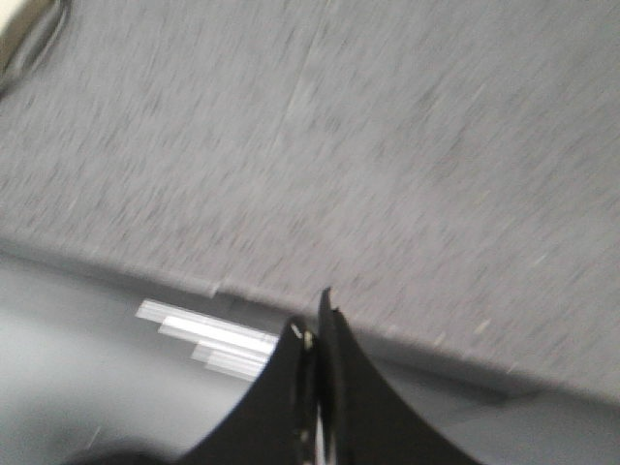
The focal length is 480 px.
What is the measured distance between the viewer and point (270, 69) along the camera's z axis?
0.315 meters

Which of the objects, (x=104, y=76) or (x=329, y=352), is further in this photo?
(x=104, y=76)

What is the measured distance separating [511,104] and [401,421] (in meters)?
0.276

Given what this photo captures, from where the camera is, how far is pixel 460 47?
0.317m

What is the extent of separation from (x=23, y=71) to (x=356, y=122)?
0.226 metres

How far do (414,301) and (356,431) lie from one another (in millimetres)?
193

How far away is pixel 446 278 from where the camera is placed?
258 millimetres

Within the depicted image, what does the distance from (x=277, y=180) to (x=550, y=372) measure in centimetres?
17.6

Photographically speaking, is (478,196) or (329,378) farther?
(478,196)

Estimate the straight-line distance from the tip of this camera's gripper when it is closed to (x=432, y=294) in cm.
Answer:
15.3

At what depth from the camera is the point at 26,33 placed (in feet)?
1.097

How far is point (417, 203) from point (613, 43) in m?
0.177

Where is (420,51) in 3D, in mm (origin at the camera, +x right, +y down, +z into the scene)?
(75, -112, 317)

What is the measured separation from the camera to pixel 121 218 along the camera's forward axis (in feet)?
0.921

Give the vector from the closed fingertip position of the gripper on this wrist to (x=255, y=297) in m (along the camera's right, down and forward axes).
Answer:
(-0.032, 0.011, 0.152)

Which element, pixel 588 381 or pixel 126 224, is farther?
pixel 126 224

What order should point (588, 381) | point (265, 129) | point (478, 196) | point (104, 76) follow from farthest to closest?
point (104, 76), point (265, 129), point (478, 196), point (588, 381)

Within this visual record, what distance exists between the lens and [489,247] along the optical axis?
263 mm

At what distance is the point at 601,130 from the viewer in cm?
28.9

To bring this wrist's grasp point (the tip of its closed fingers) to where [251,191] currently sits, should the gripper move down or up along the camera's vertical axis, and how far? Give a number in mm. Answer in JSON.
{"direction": "up", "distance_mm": 50}

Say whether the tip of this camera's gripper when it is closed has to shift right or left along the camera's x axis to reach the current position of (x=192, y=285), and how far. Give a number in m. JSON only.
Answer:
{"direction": "left", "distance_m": 0.067}

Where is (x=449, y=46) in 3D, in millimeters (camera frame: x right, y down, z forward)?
(95, -116, 318)

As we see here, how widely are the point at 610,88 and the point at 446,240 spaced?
150 millimetres

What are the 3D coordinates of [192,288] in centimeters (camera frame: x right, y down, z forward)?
(-6.5, 3.8, 26.9)

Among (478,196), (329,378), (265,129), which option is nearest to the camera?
(329,378)

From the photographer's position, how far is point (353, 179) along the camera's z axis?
0.930 ft

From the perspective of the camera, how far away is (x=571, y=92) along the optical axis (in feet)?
0.986
